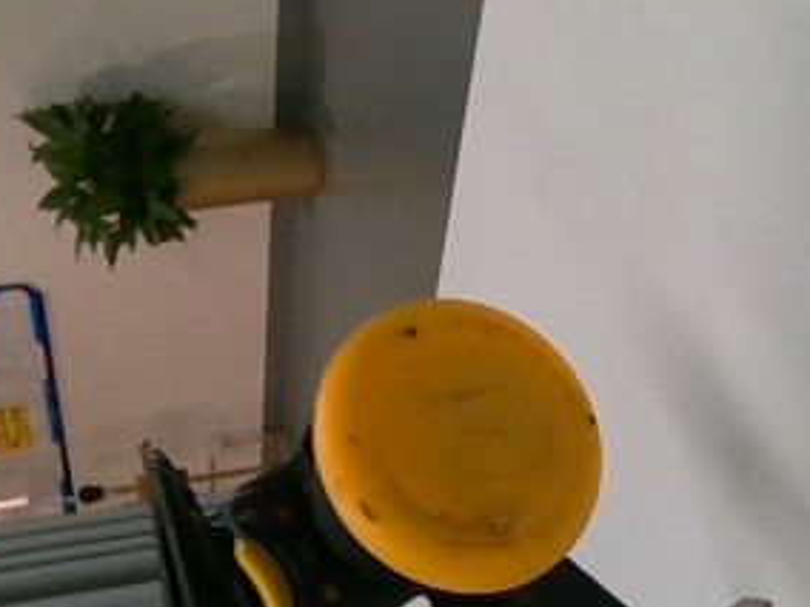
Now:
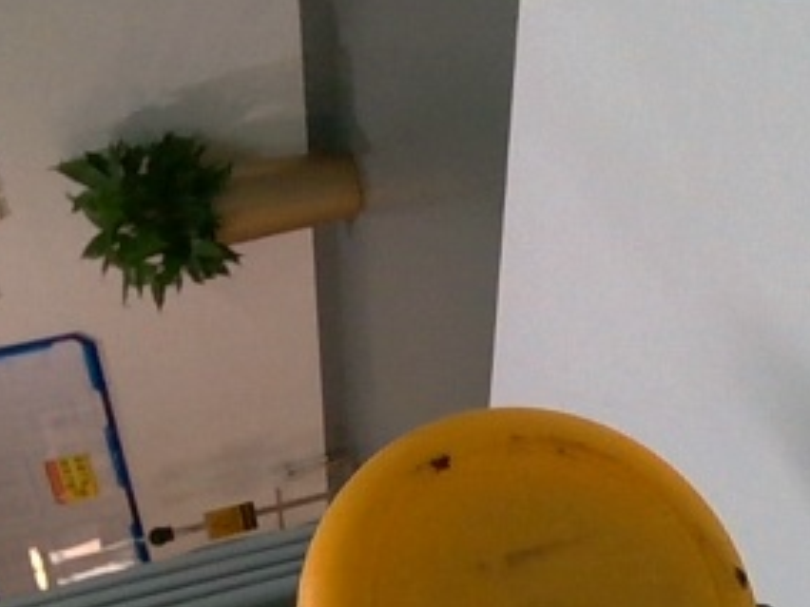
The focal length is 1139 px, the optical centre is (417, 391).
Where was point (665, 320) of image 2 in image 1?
[584, 298]
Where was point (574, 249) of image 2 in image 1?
[514, 231]
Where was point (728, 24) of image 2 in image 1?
[654, 49]
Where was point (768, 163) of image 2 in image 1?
[676, 169]
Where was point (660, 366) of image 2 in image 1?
[576, 338]
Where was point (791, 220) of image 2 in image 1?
[689, 218]
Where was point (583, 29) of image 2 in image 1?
[538, 40]
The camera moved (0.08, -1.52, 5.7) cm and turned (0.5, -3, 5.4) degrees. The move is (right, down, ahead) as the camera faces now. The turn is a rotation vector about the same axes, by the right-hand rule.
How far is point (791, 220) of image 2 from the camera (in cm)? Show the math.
Match in image 1: (689, 218)
Lens distortion: small
Corrected for the turn = (689, 218) rotated by (-0.5, 3, -5.4) degrees = (735, 198)
Parallax in x = 735 - 791 = -56 px
Pixels from centre = 735 - 417 = 318 px
Depth = (focal length * move right - pixels from centre * move ahead) / parallax = (1139 * 0.08 - 318 * 5.7) / (-56) = (91.12 - 1812.6) / (-56) = -1721.48 / (-56) = 30.7 cm
